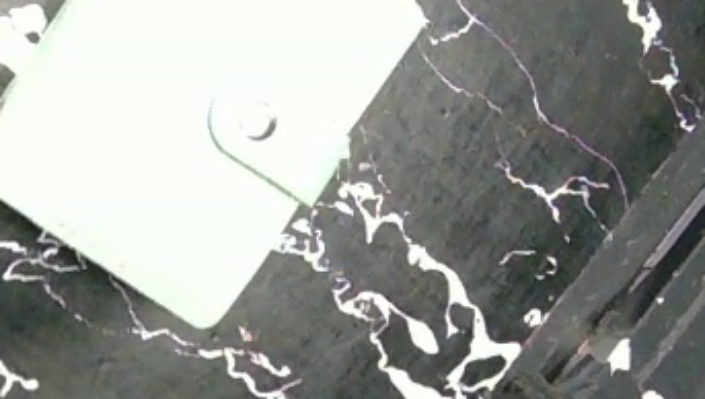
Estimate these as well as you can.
depth order the point at (309, 375) vs the point at (239, 95) - farther: the point at (309, 375)
greater camera distance (the point at (144, 9), the point at (360, 192)): the point at (360, 192)
the point at (412, 270) z-depth: 27.9 cm
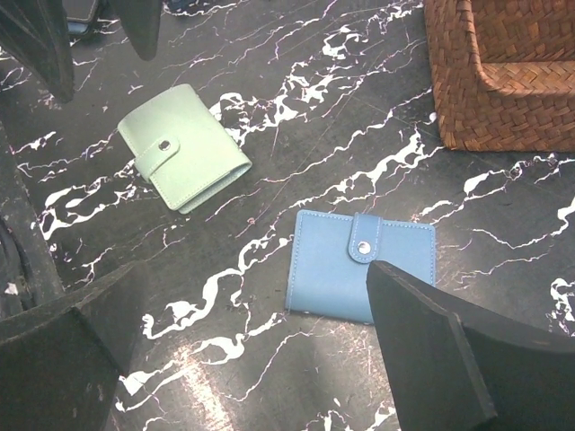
depth order the point at (498, 310) vs the point at (160, 102) - farther: the point at (160, 102)
the point at (388, 255) z-depth: 28.9 cm
